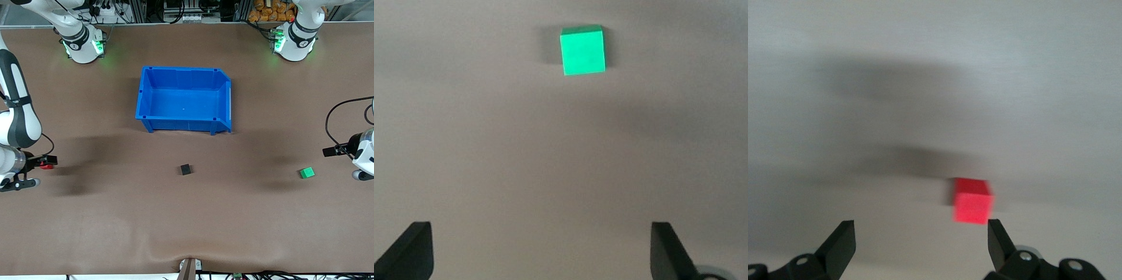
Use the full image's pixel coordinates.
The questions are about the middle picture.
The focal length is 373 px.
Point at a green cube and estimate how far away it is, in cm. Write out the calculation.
Pixel: (582, 52)
Edge pixels: (562, 52), (604, 48)
Size in pixels = √((604 - 562)² + (52 - 48)²) = 42 px
Physical size ≈ 3.5 cm
Distance = focal length × physical size / size in pixels = 373 × 3.5 / 42 = 31.1 cm
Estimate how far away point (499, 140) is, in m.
0.38
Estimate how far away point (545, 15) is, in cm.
33.3
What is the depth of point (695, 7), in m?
0.33
